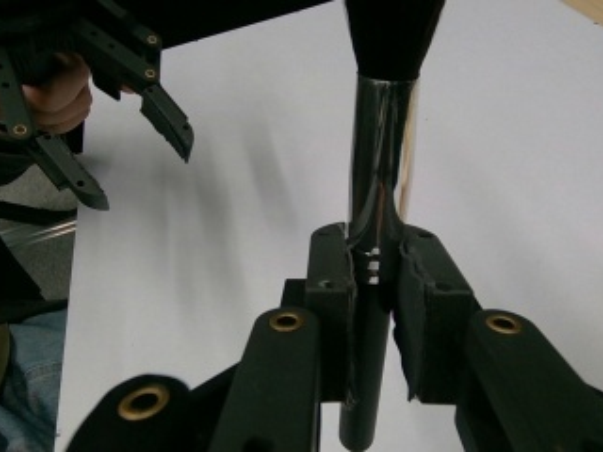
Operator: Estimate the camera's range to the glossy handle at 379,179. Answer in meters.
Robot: approximately 0.086m
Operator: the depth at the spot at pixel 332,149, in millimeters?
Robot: approximately 333mm
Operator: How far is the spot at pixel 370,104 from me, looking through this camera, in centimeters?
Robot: approximately 7.9cm
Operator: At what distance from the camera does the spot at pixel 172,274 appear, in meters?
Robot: approximately 0.291m
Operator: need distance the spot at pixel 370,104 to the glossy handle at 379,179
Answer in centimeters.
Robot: approximately 1.6cm
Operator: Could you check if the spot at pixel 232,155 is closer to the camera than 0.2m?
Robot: nope
